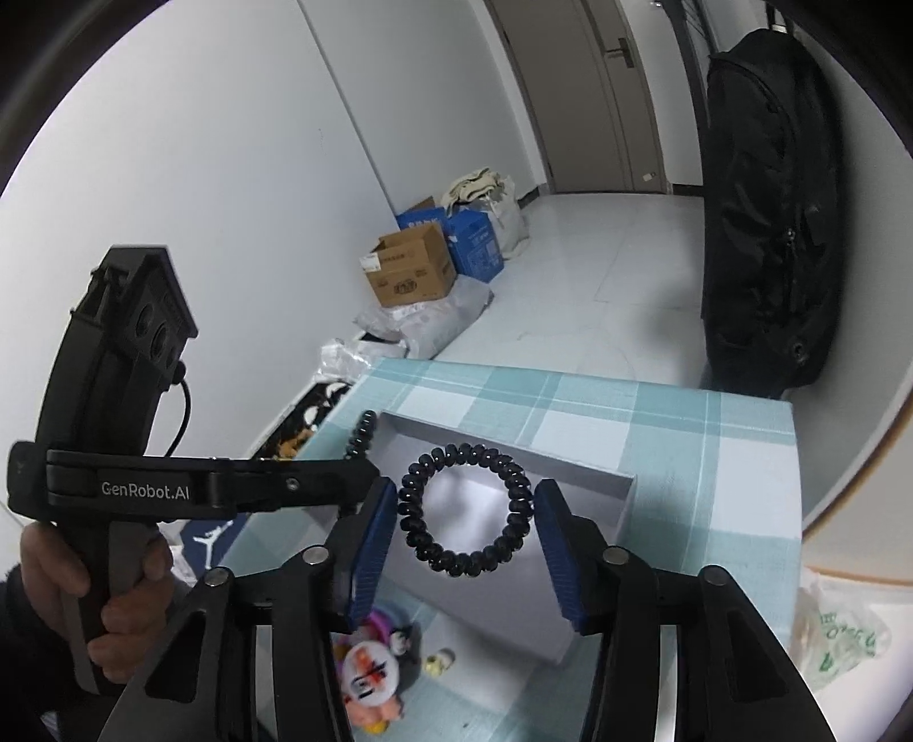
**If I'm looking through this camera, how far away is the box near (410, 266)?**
Around 108.5 cm

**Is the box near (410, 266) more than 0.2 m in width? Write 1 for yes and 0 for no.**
1

